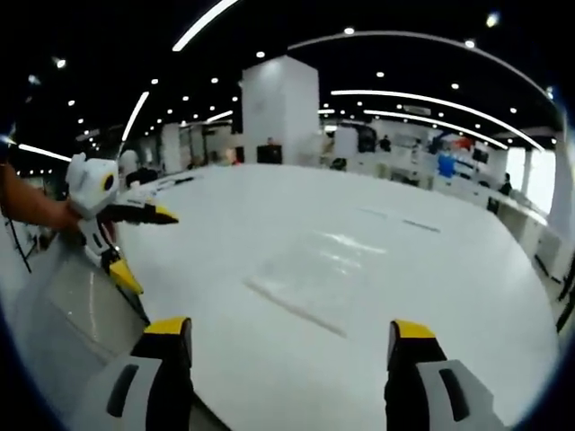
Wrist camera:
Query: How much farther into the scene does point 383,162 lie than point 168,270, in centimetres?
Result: 180 centimeters.
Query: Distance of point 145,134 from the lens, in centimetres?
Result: The camera is 353 centimeters from point 145,134.
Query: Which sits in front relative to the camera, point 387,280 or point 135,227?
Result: Point 387,280 sits closer.
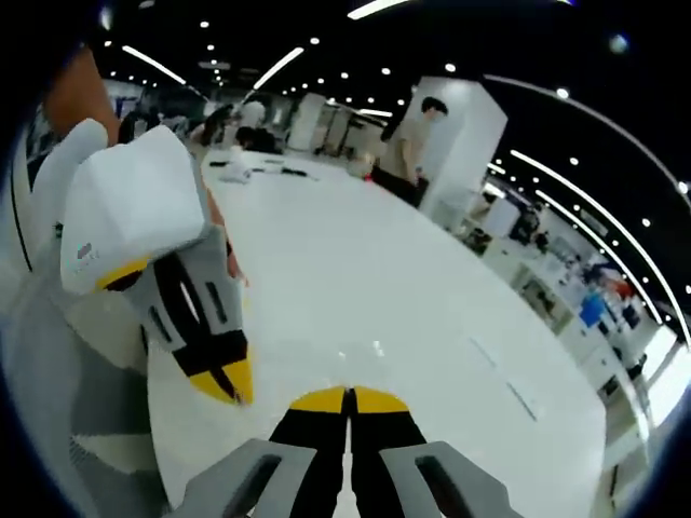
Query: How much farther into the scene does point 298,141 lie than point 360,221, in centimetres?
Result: 363 centimeters.
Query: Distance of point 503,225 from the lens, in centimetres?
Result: The camera is 184 centimeters from point 503,225.
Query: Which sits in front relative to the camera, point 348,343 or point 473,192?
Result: Point 348,343 sits closer.
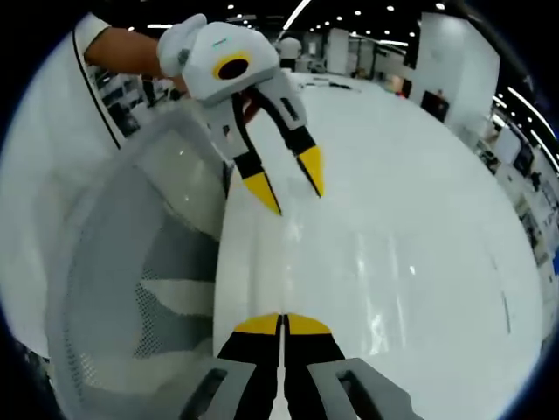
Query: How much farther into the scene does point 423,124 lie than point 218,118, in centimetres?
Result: 46 centimeters.
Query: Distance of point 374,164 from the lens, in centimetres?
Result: The camera is 36 centimeters from point 374,164.
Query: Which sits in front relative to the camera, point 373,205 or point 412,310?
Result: Point 412,310 sits closer.
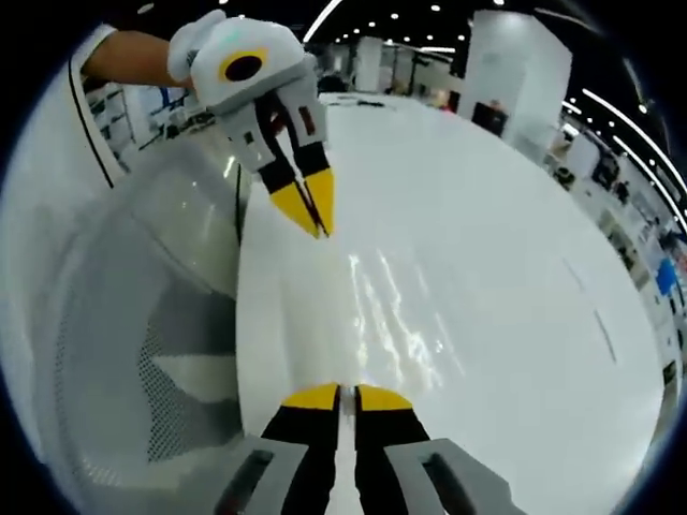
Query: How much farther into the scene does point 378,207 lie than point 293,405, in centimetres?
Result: 26 centimeters.
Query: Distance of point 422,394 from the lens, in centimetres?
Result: The camera is 18 centimeters from point 422,394.
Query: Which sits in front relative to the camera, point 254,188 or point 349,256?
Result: Point 349,256 sits closer.
